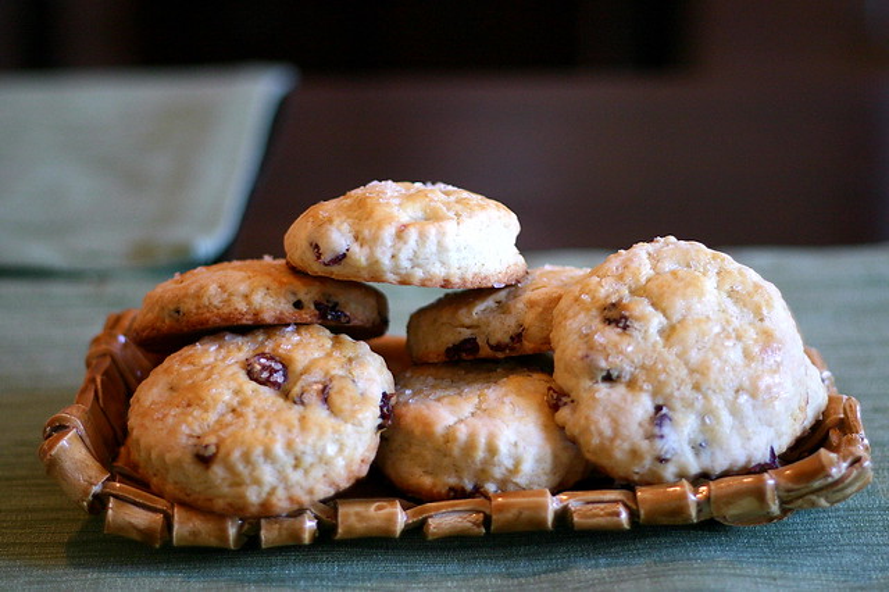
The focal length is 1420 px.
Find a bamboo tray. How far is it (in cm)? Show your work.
Pixel: (386, 512)
Edge pixels: (46, 463), (866, 484)
Span in pixels = √((866 − 46)² + (484 − 463)²) = 820 px
Actual span ≈ 20.4 cm
Distance = focal length × actual span ÷ span in pixels = 1420 × 20.4 ÷ 820 = 35.3 cm
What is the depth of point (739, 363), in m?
0.361
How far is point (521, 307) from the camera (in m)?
0.394
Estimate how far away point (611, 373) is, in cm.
36.3
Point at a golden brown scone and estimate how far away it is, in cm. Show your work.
Pixel: (681, 364)
Edge pixels: (553, 325), (823, 409)
Span in pixels = √((823 − 553)² + (409 − 325)²) = 283 px
Actual span ≈ 7.2 cm
Distance = focal length × actual span ÷ span in pixels = 1420 × 7.2 ÷ 283 = 36.1 cm
